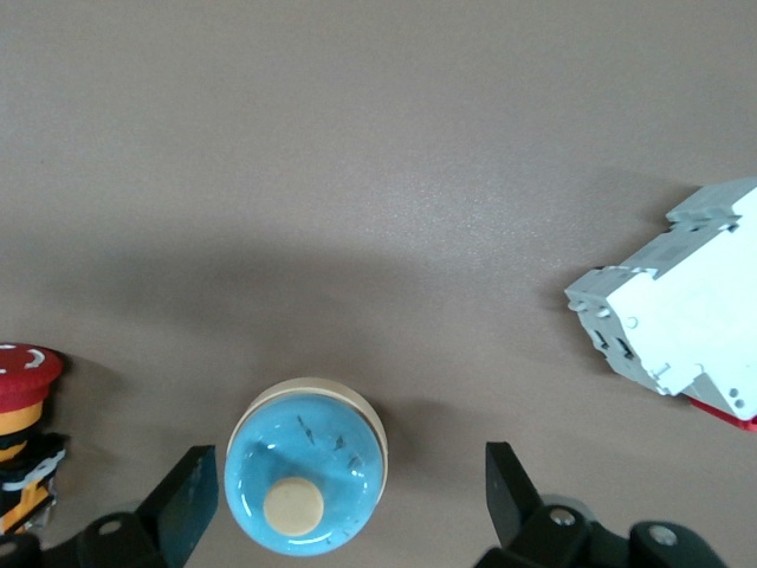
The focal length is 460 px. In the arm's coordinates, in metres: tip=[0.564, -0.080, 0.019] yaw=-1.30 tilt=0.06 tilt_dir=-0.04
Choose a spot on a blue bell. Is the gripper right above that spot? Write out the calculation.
Blue bell: pixel (305, 468)
Spot straight below the gripper: (350, 452)
Error right in the image ≈ -0.015 m
Error up in the image ≈ -0.001 m
Image right, in the arm's axes = (cos(yaw), sin(yaw)) = (cos(-1.30), sin(-1.30)) = (0.267, -0.964)
Image up, in the arm's axes = (-sin(yaw), cos(yaw)) = (0.964, 0.267)
Move = error right * image right + error up * image up = -0.015 * (0.267, -0.964) + (-0.001) * (0.964, 0.267) = (-0.005, 0.014) m
New position = tip + move = (0.564, -0.080) + (-0.005, 0.014) = (0.559, -0.066) m
Distance to move = sqrt((-0.005)^2 + 0.014^2) = 0.015 m
Lined up (within 0.02 m)? 0.015 < 0.02, so yes
